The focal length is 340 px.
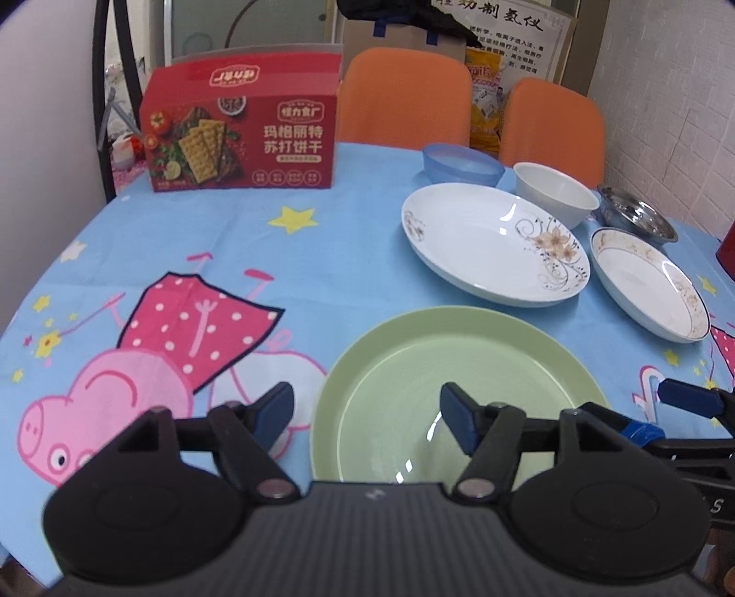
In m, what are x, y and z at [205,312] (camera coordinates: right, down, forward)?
(-0.125, 0.005, 0.225)

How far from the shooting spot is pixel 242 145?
0.32m

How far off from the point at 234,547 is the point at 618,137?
141.5 cm

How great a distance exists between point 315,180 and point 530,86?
2.694 feet

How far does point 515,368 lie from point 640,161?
1.10 meters

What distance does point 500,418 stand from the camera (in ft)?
0.31

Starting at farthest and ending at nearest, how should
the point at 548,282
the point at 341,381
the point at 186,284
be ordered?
1. the point at 548,282
2. the point at 186,284
3. the point at 341,381

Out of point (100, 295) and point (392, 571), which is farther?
point (100, 295)

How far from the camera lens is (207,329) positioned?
0.21 metres

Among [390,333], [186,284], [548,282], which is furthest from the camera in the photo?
[548,282]

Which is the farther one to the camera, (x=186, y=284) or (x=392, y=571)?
(x=186, y=284)

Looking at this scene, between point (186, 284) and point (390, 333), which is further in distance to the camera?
point (186, 284)

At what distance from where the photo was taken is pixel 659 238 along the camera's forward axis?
32.8cm

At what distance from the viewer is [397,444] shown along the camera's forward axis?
6.78 inches

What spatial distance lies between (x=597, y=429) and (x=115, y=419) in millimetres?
240

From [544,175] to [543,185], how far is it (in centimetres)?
1.4

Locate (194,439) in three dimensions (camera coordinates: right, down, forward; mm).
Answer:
(-55, 40, 86)

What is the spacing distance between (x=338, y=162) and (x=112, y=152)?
1190 mm

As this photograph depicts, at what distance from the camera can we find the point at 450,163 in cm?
41.6

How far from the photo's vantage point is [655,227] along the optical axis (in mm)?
382

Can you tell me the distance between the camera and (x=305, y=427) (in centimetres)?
17.6

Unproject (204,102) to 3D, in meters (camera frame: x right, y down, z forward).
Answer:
(-0.184, -0.215, 0.279)

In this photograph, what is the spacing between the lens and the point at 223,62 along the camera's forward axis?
277 mm
